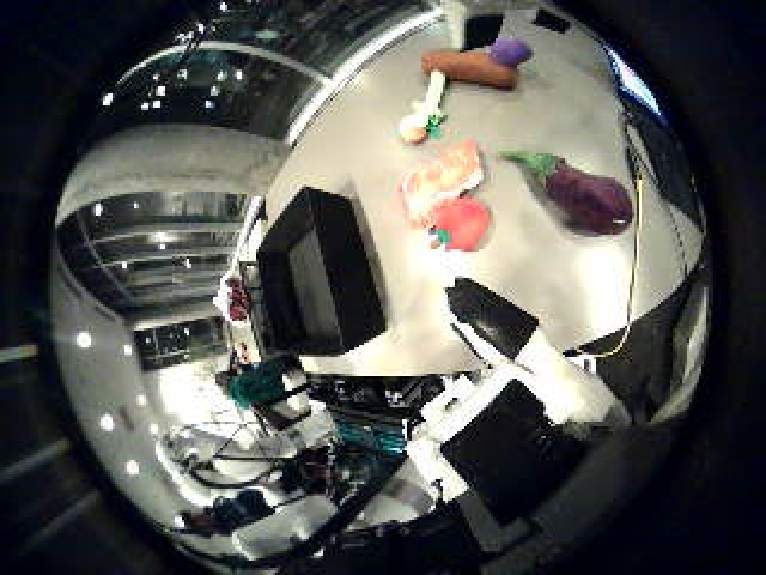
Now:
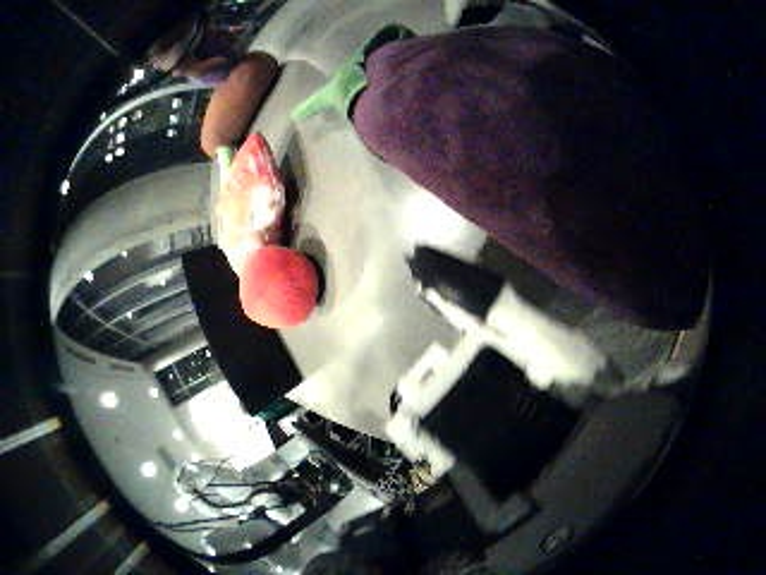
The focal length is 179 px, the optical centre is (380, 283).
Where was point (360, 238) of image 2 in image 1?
[518, 212]
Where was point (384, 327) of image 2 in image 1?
[522, 254]
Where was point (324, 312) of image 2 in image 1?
[475, 250]
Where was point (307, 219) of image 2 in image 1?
[482, 196]
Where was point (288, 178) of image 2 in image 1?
hidden
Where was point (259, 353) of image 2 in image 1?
[362, 293]
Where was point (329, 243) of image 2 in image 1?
[497, 211]
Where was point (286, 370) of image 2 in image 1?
[378, 315]
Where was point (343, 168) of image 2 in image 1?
[514, 182]
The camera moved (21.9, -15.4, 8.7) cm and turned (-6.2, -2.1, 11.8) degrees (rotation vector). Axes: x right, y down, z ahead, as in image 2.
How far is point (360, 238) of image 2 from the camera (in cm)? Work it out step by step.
In image 1: (518, 212)
Lens distortion: too large to triangulate
Estimated depth ≈ 12.6 cm
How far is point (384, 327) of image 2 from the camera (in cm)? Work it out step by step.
In image 1: (522, 254)
Lens distortion: too large to triangulate
Estimated depth ≈ 13.8 cm
